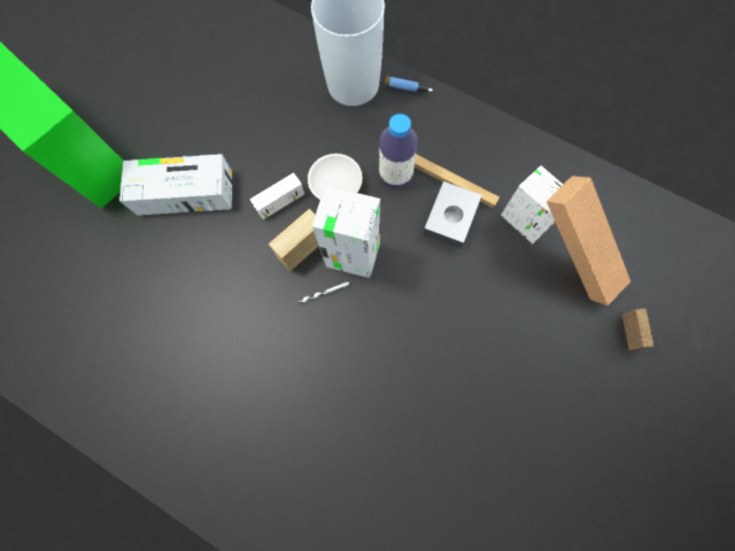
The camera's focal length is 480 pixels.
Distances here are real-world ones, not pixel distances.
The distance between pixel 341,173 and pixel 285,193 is 10.7 cm.
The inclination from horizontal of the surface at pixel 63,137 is 90 deg.
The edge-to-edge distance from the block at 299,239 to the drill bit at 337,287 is 5.1 cm.
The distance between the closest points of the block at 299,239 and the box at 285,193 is 5.8 cm.
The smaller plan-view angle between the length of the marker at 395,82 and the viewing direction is 71 deg.
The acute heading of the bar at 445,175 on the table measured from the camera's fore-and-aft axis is 55 deg.
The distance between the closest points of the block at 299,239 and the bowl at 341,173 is 3.6 cm.
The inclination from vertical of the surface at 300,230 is 89 deg.
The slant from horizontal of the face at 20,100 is 0 deg.
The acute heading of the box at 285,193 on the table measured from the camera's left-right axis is 34 deg.
